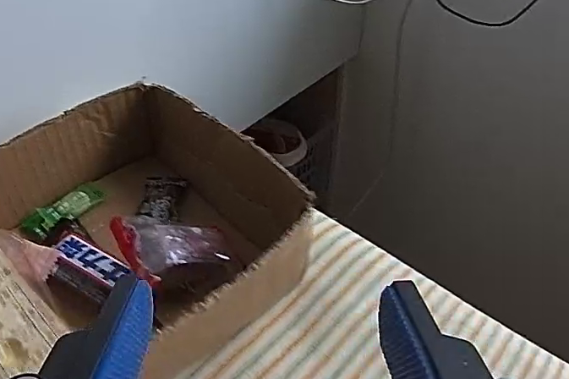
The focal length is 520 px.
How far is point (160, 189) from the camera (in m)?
0.340
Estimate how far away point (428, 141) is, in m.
0.716
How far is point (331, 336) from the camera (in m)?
0.271
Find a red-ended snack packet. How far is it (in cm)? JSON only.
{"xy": [171, 255], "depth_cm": 25.4}
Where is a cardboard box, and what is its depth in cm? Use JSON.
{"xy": [138, 132], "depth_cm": 36.6}
